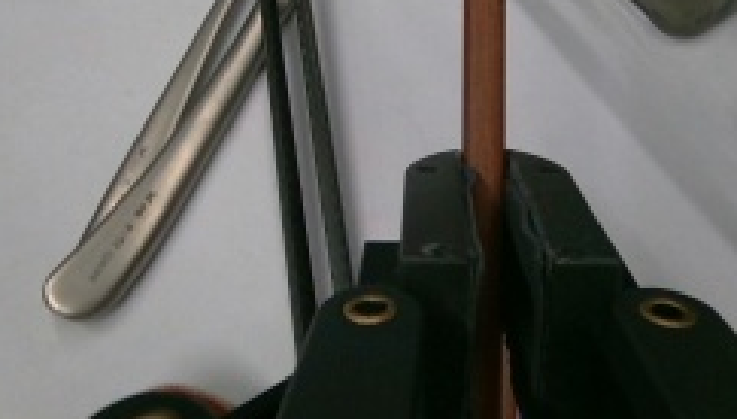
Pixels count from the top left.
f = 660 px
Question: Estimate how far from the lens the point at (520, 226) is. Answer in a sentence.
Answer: Measured from the camera, the point at (520, 226) is 3.3in away.

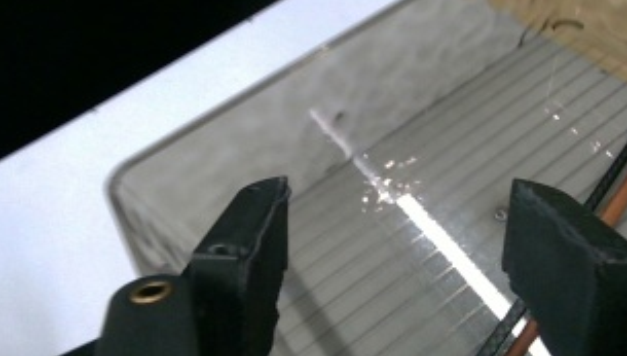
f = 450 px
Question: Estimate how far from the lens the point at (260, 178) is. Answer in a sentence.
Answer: Measured from the camera, the point at (260, 178) is 8.4in away.

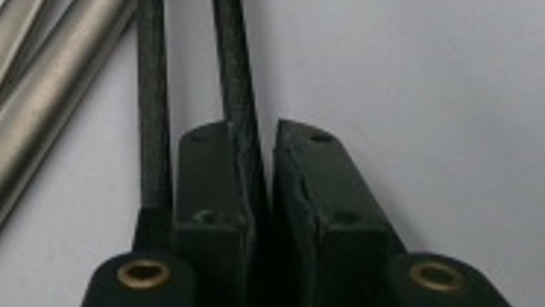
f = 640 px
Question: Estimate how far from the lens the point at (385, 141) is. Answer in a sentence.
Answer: Measured from the camera, the point at (385, 141) is 4.6in away.

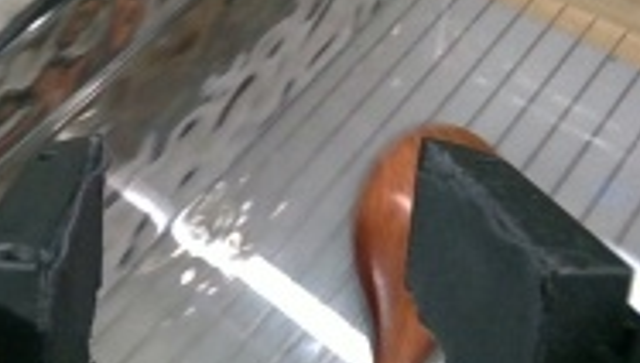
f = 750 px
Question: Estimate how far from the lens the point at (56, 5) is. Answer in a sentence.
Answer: Measured from the camera, the point at (56, 5) is 6.4in away.

